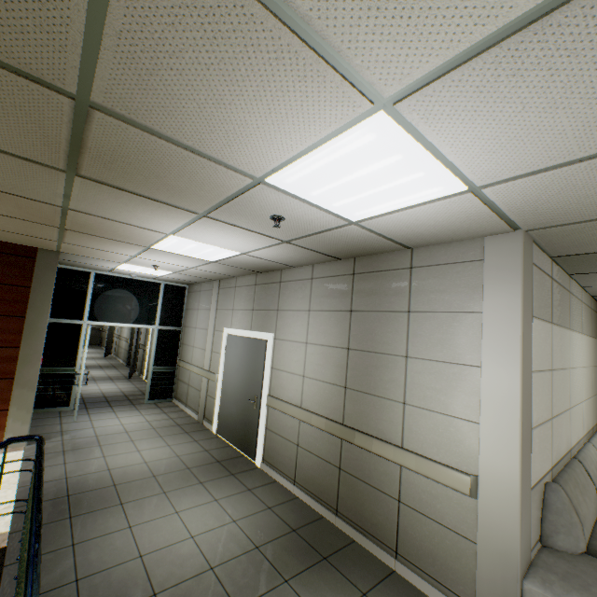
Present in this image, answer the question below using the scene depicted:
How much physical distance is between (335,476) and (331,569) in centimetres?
92

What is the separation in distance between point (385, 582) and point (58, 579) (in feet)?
9.52

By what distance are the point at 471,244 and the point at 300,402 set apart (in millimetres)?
3018

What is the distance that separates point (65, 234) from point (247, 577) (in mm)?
4528

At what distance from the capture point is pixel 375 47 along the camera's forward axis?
104cm

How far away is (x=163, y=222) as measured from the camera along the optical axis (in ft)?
10.3

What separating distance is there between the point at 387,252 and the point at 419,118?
7.36 feet

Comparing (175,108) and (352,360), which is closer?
(175,108)

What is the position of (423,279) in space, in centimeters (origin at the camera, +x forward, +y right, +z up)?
(317, 133, 20)

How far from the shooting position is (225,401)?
19.9 ft

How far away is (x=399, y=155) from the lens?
1.63m

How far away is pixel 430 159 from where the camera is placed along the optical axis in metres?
1.64

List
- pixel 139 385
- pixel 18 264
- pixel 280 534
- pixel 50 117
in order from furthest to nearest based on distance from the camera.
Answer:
pixel 139 385 > pixel 18 264 > pixel 280 534 > pixel 50 117

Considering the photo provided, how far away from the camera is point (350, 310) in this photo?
3.89 meters

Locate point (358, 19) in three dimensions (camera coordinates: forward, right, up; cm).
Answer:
(95, 19, 89)

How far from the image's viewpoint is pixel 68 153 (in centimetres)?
192

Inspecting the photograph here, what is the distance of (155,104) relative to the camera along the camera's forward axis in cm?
141

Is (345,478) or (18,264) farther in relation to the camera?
(18,264)

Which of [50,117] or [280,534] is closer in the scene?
[50,117]

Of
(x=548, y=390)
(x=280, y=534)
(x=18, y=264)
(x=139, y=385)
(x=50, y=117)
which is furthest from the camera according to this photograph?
(x=139, y=385)

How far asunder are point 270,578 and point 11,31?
4006 millimetres

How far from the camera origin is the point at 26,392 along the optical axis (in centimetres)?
494

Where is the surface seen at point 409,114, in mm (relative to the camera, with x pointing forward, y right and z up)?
(1330, 493, 821)
